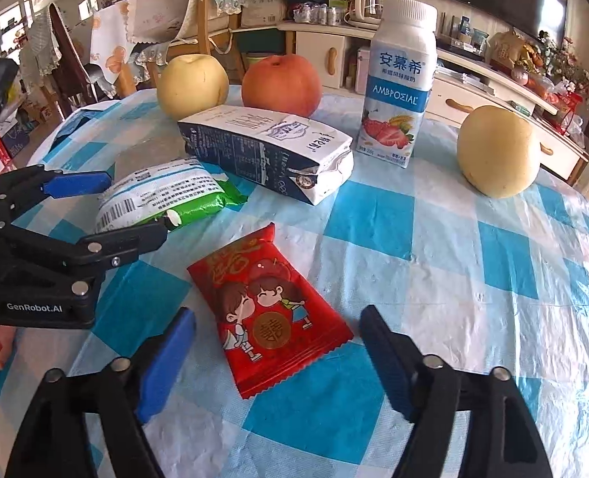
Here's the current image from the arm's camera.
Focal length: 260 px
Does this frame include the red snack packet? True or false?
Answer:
True
